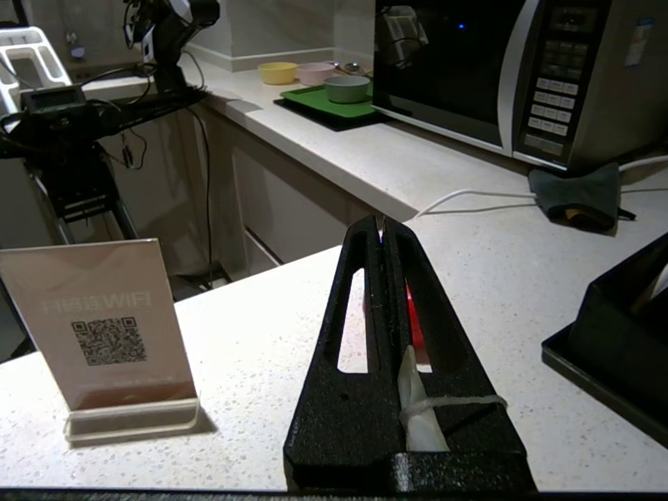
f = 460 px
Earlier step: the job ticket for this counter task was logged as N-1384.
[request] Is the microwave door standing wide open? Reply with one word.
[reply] No
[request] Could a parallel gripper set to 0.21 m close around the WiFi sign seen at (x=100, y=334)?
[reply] yes
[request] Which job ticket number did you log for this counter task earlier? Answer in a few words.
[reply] N-1384
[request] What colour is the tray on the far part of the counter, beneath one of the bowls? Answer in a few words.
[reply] Green
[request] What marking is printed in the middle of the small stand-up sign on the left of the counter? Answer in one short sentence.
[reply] A square QR code is printed on it.
